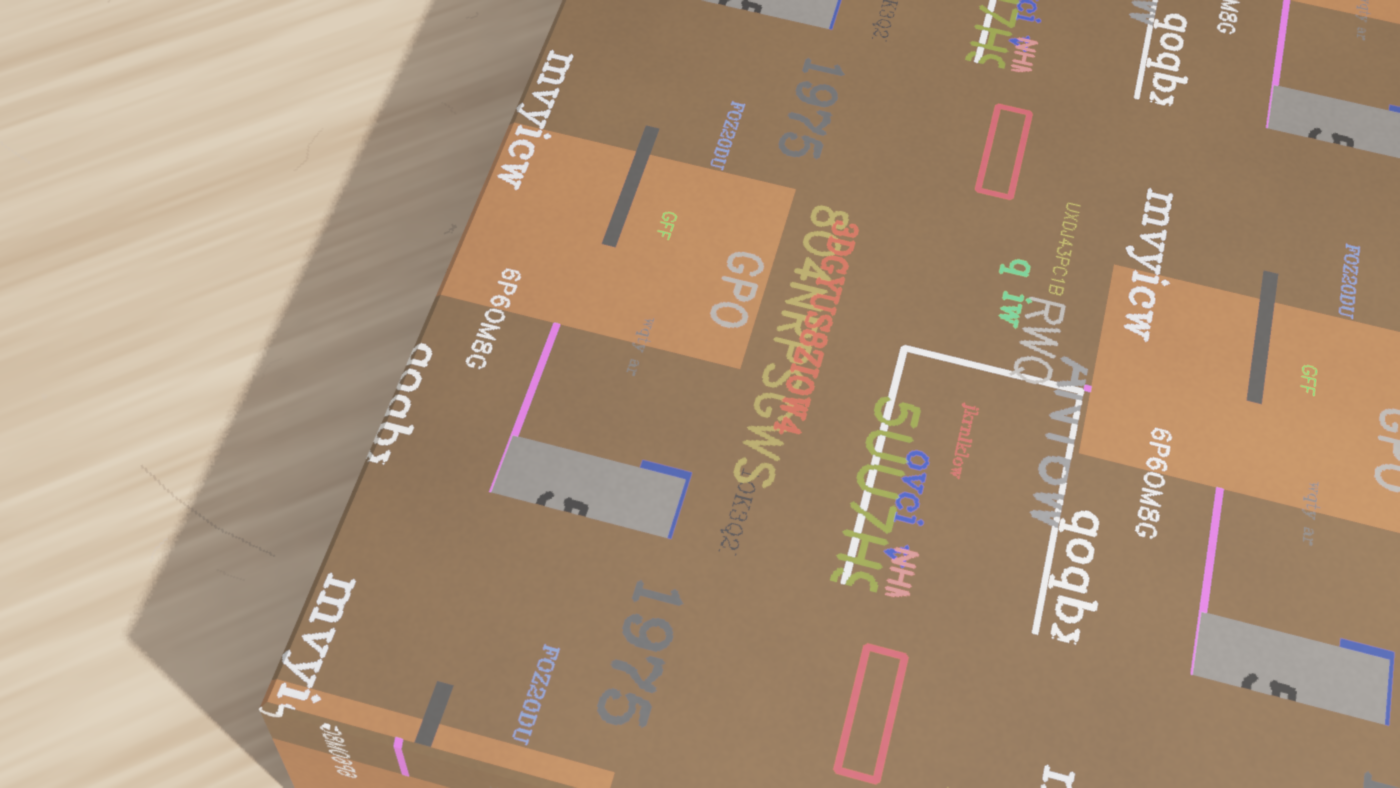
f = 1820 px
Query: What's the distance from my viewpoint to point <261, 451>? Tell me briefly.
Result: Point <261, 451> sits about 25.5 centimeters away.
Query: Is point <606, 517> farther from the camera than point <531, 38>, or is it the other way around? Tell me briefly.
Result: Farther: point <531, 38>
Query: what depth is point <1345, 278> at
Tell me briefly.
Result: Around 23.5 centimeters.
Query: How far from the camera would you say point <1159, 508> is? Tell me briefly.
Result: Depth: 21.6 centimeters.
Query: From where this photo was taken, how far away is point <791, 349>? Tell me briefly.
Result: Roughly 22.6 centimeters from the viewpoint.
